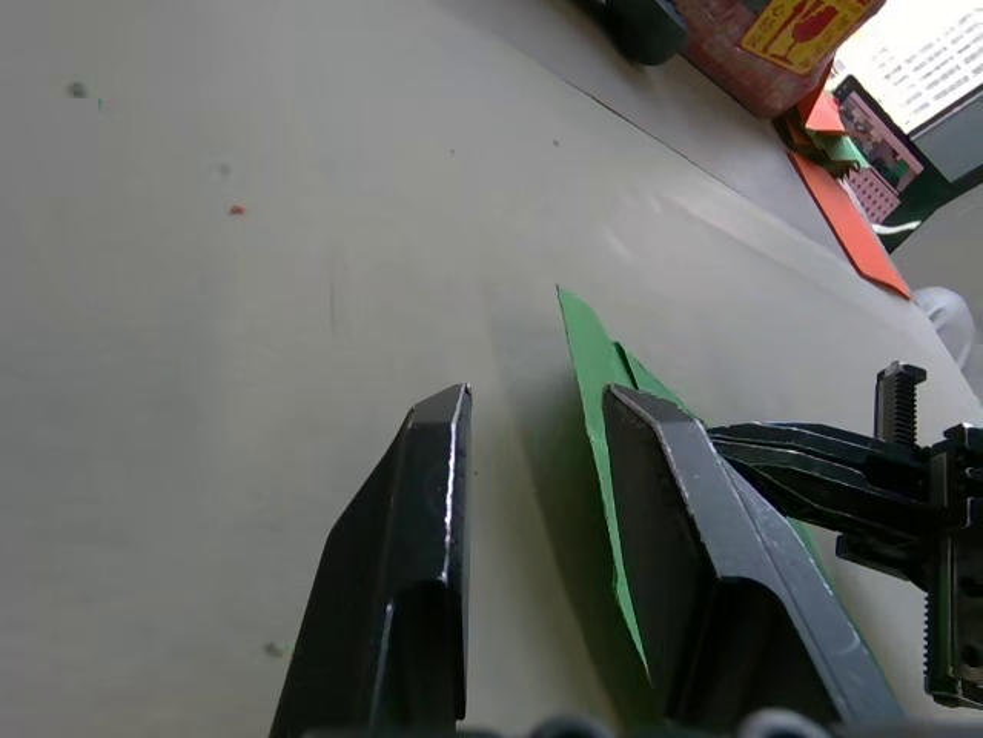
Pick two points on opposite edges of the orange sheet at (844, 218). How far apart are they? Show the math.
True size ≈ 16.1 cm
Opposite edges: (807, 160), (889, 288)
Size in pixels = √((889 - 807)² + (288 - 160)²) = 152 px
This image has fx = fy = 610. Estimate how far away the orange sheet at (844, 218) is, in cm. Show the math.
Distance from the camera = focal length × true size / size in pixels = 610 × 16.1 / 152 = 64.6 cm
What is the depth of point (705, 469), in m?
0.071
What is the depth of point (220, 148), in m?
0.157
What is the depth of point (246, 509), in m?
0.113
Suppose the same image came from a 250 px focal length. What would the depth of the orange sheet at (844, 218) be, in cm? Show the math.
Distance from the camera = focal length × true size / size in pixels = 250 × 16.1 / 152 = 26.5 cm
